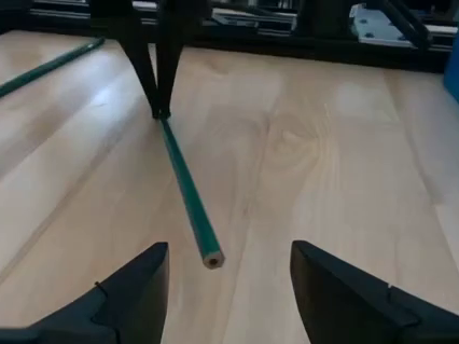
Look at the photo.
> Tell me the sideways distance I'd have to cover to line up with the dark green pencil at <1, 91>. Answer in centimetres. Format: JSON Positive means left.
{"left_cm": 16.4}
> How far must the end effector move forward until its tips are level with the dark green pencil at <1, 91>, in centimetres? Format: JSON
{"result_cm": 18.9}
